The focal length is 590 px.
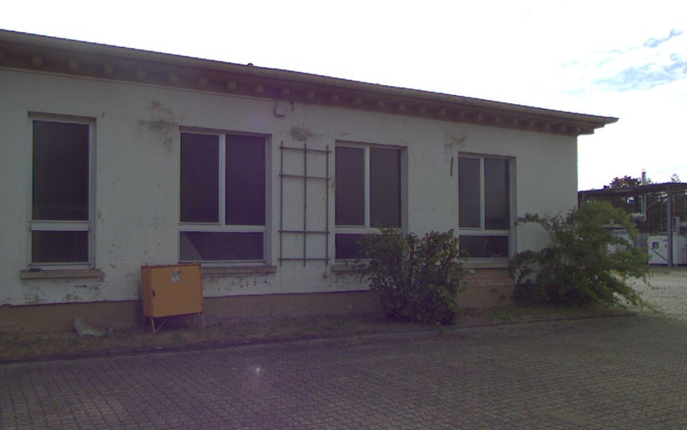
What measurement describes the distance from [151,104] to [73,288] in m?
2.98

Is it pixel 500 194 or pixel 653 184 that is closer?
pixel 500 194

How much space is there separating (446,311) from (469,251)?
9.93ft

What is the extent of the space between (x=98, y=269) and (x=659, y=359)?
7.62 meters

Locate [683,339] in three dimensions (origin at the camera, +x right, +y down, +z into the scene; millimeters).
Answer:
(4960, 1777, 9410)

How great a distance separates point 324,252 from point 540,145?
6122 millimetres

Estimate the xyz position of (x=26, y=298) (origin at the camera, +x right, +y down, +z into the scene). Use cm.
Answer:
(-453, 115, 797)

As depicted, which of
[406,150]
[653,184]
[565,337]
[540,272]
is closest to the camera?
[565,337]

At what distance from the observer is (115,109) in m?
8.80

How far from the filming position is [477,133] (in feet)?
42.5

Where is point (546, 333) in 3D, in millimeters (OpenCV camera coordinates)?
(3076, 1751, 9510)

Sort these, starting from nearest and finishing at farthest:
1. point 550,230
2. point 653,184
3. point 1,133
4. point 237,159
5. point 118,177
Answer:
point 1,133 < point 118,177 < point 550,230 < point 237,159 < point 653,184

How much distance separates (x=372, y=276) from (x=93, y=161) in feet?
16.6

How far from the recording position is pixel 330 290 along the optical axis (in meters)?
10.8

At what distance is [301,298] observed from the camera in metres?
10.5

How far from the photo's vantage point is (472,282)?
12.8 metres

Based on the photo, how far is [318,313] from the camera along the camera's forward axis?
10.7m

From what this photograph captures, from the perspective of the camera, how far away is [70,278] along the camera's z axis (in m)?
8.31

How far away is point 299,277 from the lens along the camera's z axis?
1044 cm

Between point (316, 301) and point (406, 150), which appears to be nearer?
point (316, 301)

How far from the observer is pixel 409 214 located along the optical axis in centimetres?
1186

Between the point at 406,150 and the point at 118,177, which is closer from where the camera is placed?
the point at 118,177

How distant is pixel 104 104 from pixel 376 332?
537cm
